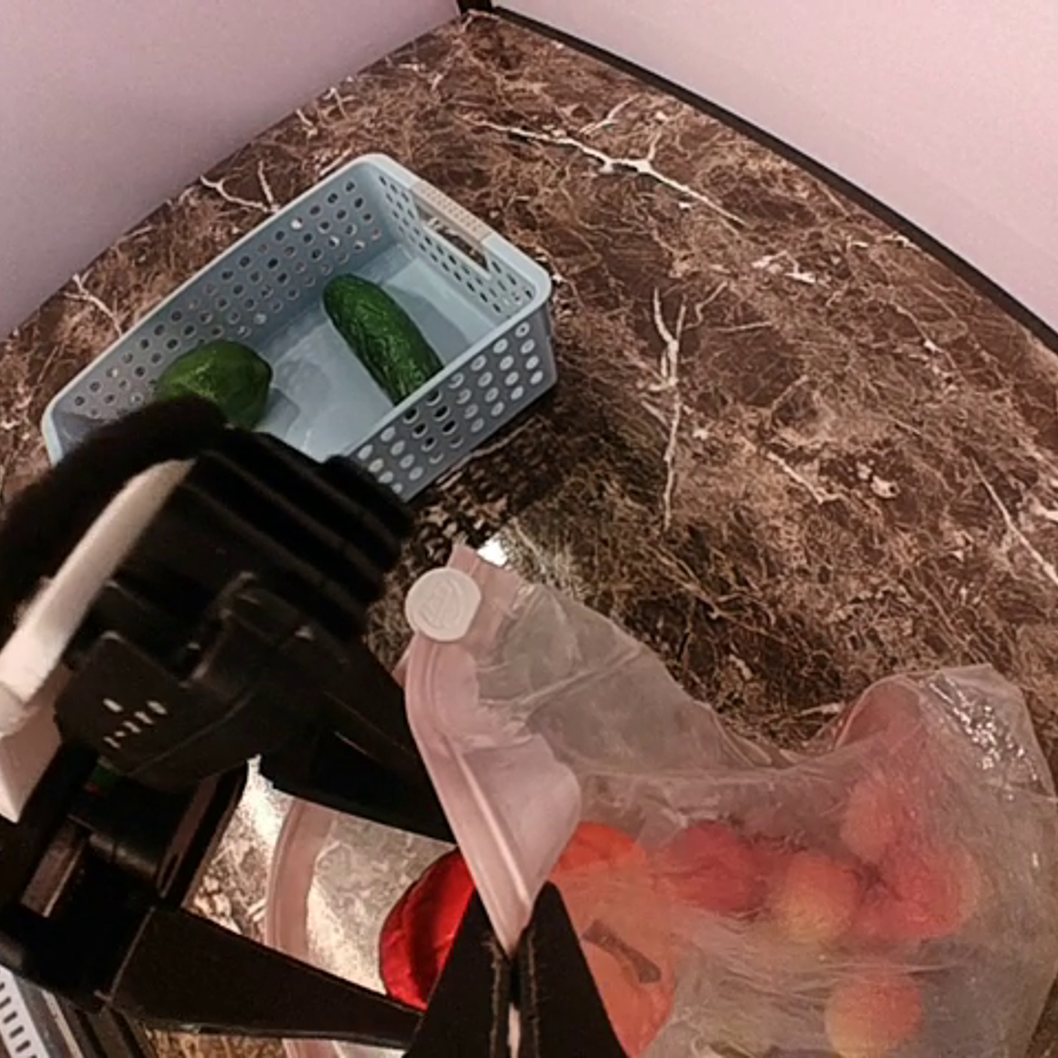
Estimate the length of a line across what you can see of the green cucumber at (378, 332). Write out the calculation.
Physical size ~ 4.1 cm
Endpoints: (353, 352), (404, 313)
Size in the image = sqrt((404 - 353)**2 + (352 - 313)**2) = 64 px
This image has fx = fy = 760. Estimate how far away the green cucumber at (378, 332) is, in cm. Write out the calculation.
Depth = focal length * physical size / size in the image = 760 * 4.1 / 64 = 48.7 cm
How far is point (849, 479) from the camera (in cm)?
39.1
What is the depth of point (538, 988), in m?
0.068
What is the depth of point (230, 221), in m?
0.608
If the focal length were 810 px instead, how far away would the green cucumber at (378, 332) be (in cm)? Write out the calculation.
Depth = focal length * physical size / size in the image = 810 * 4.1 / 64 = 51.9 cm
